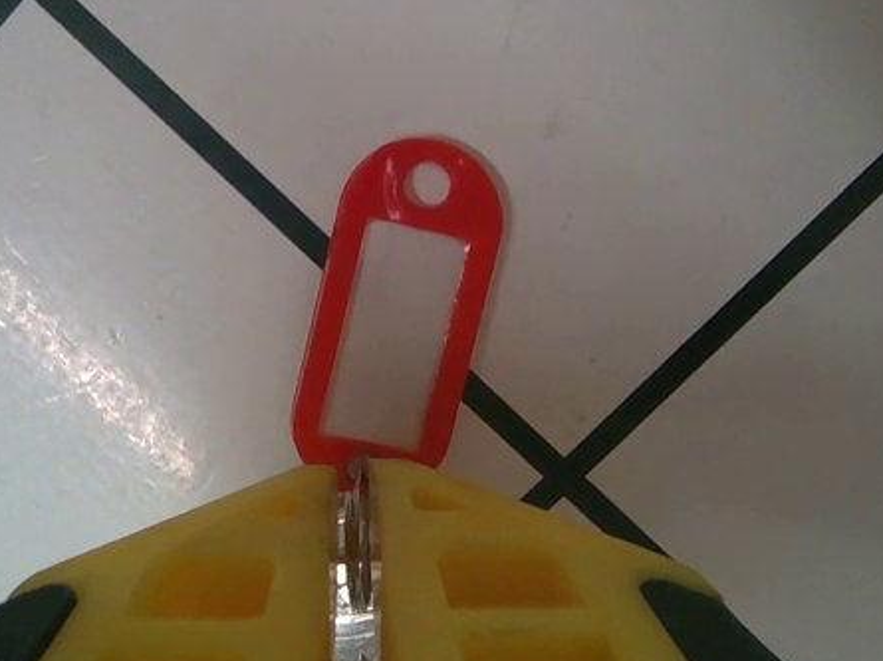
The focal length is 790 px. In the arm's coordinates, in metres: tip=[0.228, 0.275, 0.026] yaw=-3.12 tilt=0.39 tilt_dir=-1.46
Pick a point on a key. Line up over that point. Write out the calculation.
Key: pixel (395, 306)
Spot straight below the gripper: (357, 455)
Error right in the picture ≈ 0.005 m
Error up in the picture ≈ 0.021 m
Picture right, in the arm's axes = (cos(yaw), sin(yaw)) = (cos(-3.12), sin(-3.12)) = (-1.000, -0.022)
Picture up, in the arm's axes = (-sin(yaw), cos(yaw)) = (0.022, -1.000)
Move = error right * picture right + error up * picture up = 0.005 * (-1.000, -0.022) + 0.021 * (0.022, -1.000) = (-0.005, -0.021) m
New position = tip + move = (0.228, 0.275) + (-0.005, -0.021) = (0.223, 0.254) m
Length of the move = sqrt((-0.005)^2 + (-0.021)^2) = 0.022 m
Lined up before moving (within 0.02 m)? 0.022 >= 0.02, so no
